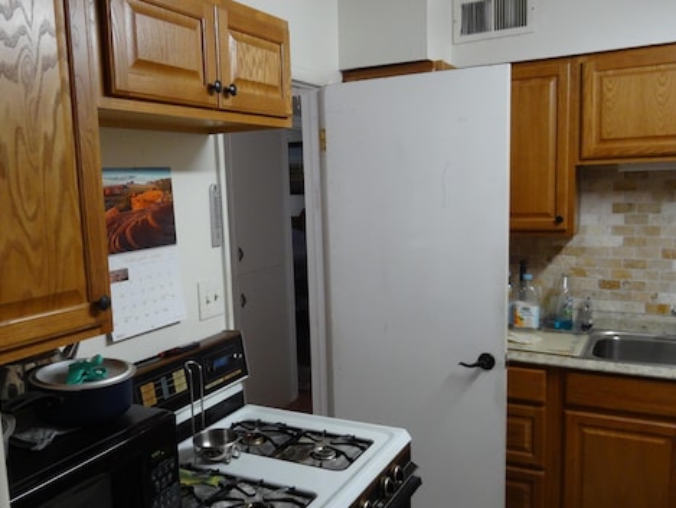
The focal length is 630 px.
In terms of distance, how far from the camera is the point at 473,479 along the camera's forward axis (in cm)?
252

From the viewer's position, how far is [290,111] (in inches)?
73.5

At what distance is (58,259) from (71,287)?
2.6 inches

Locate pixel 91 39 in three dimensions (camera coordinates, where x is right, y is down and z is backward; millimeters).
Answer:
(-482, -418, -1224)

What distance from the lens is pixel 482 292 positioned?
2.42 metres

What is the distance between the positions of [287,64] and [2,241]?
1038mm

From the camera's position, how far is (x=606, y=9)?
8.79 feet

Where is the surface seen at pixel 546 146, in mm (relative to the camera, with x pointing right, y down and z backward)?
(870, -447, -2715)

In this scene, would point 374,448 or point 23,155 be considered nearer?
point 23,155

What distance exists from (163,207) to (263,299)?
2097 millimetres

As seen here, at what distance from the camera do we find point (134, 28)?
1313 millimetres

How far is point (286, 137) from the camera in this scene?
421cm

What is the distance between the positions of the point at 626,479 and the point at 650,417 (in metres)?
0.27

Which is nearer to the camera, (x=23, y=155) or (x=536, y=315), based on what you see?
(x=23, y=155)

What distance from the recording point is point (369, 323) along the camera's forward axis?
2.64 m

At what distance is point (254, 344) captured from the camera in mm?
3822

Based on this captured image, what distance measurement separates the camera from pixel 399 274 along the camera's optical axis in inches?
101

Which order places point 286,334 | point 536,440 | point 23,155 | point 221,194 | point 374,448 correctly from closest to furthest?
point 23,155 → point 374,448 → point 221,194 → point 536,440 → point 286,334

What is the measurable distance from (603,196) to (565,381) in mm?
924

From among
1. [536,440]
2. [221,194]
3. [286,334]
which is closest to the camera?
[221,194]

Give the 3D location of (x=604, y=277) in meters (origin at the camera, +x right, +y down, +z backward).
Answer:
(1.22, 0.11, -2.98)

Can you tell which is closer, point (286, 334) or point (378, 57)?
point (378, 57)

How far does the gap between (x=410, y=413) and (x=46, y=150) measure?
1.89 metres
